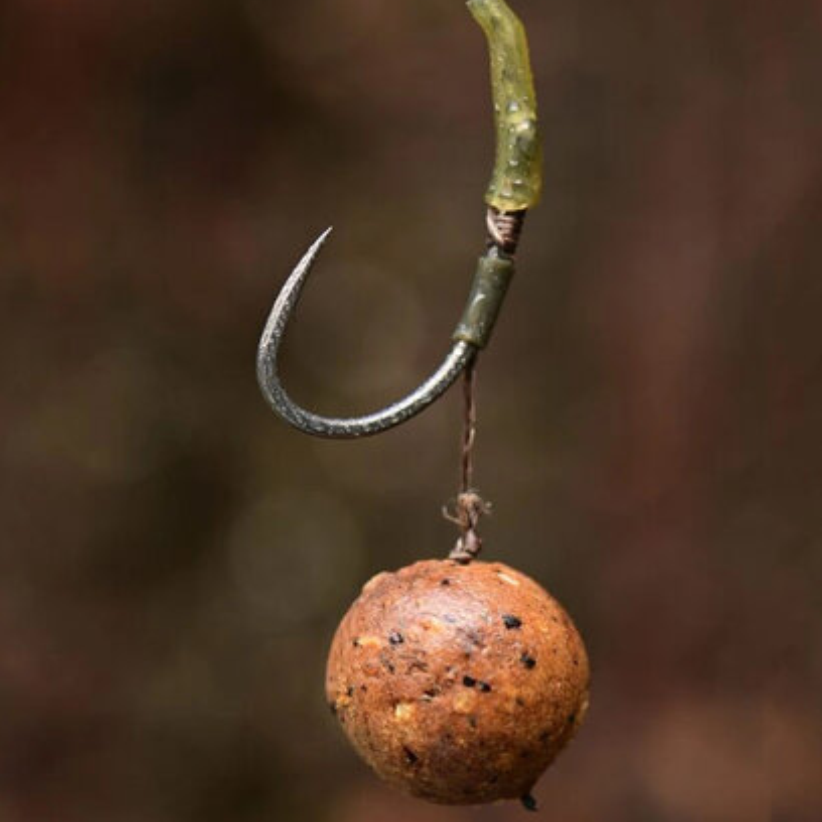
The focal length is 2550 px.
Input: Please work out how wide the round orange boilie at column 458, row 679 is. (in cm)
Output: 1.5
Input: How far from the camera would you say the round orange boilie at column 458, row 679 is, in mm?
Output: 146
